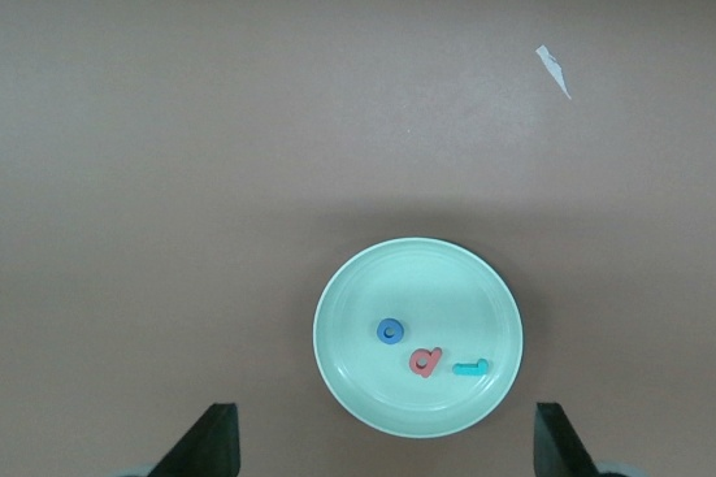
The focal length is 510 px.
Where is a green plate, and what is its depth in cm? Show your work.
Pixel: (451, 306)
Edge pixels: (313, 337), (521, 337)
Size in pixels = 521 - 313 = 208 px
Actual size ≈ 19.6 cm
Distance = focal length · actual size / size in pixels = 510 · 19.6 / 208 = 48.1 cm
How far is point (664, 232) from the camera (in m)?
0.470
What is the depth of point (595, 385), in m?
0.495
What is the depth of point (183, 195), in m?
0.496
